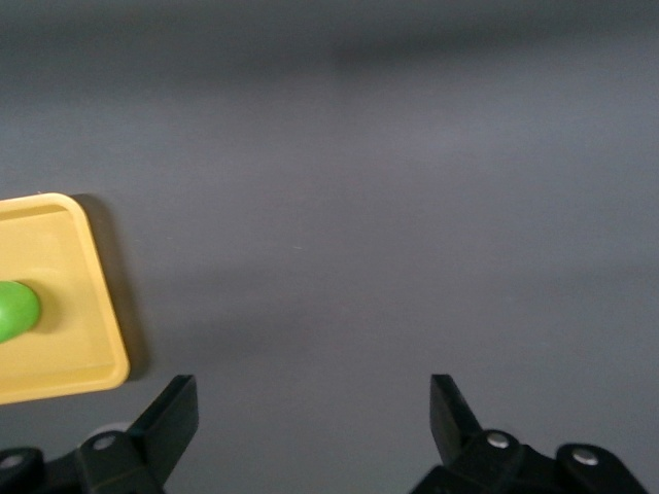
- the apple at (16, 312) observed depth: 49 cm.
- depth of pixel (178, 268): 53 cm.
- sensor-to-tray at (63, 376) distance: 55 cm.
- camera range gap pixel (621, 368) over pixel (628, 473): 48 cm.
- pixel (482, 238) distance to camera: 52 cm.
- pixel (21, 293) depth: 50 cm.
- the apple at (16, 312) ↔ pixel (178, 268) distance: 20 cm.
- depth at pixel (116, 442): 11 cm.
